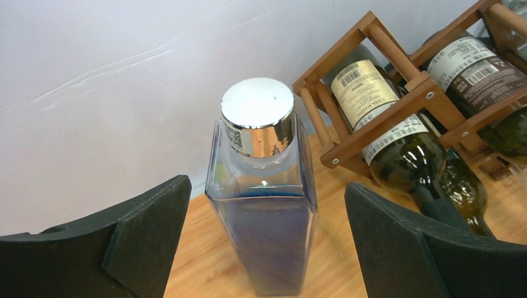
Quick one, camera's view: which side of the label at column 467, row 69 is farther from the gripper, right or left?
right
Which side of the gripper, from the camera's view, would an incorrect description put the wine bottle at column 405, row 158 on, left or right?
left
